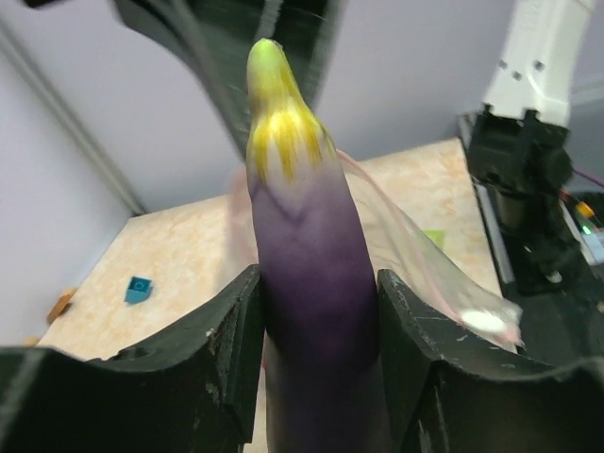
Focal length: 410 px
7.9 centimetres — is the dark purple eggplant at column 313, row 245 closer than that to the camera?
No.
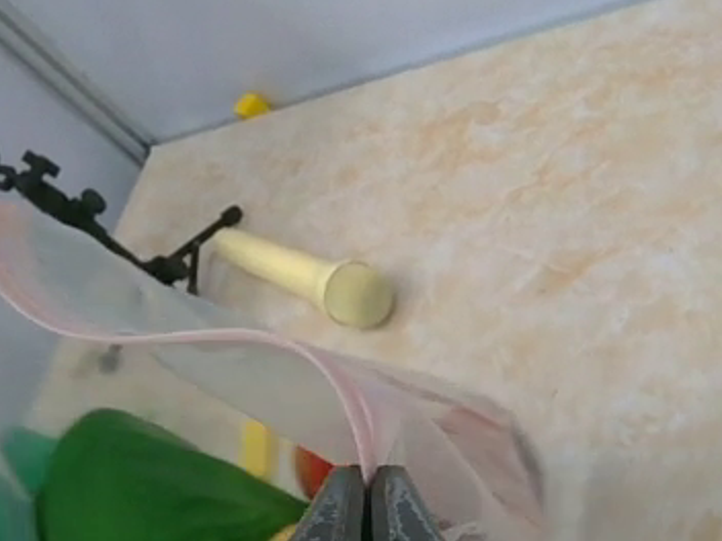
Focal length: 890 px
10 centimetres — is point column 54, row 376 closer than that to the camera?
No.
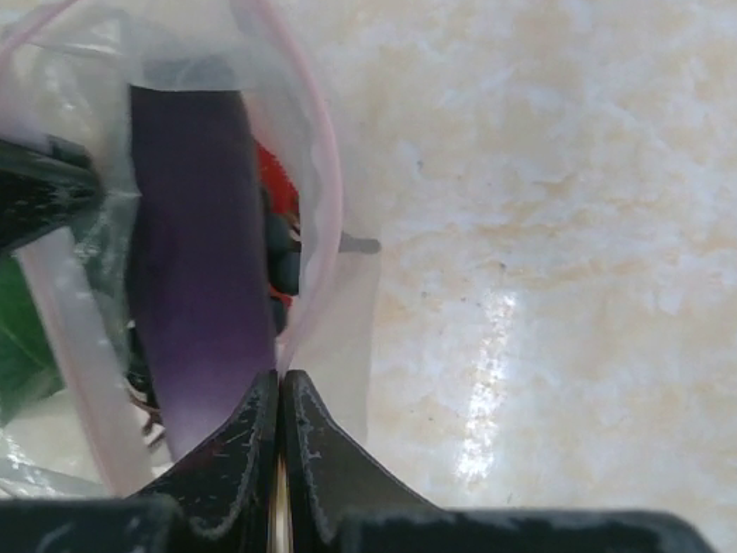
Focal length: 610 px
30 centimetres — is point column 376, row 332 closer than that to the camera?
No.
